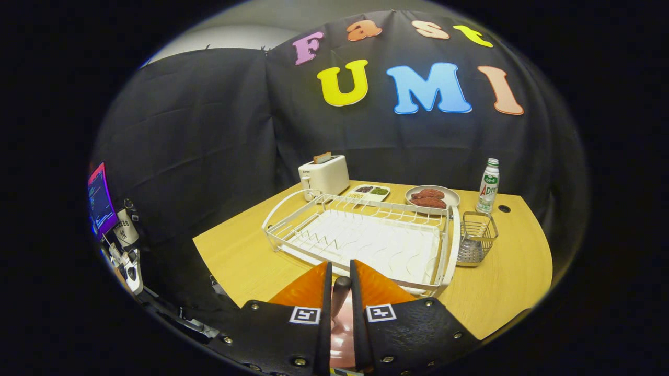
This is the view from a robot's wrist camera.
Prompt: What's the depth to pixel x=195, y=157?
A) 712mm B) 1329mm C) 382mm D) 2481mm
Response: A

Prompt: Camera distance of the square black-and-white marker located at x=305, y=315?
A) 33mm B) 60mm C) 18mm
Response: B

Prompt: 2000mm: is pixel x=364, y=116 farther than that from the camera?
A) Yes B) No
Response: B

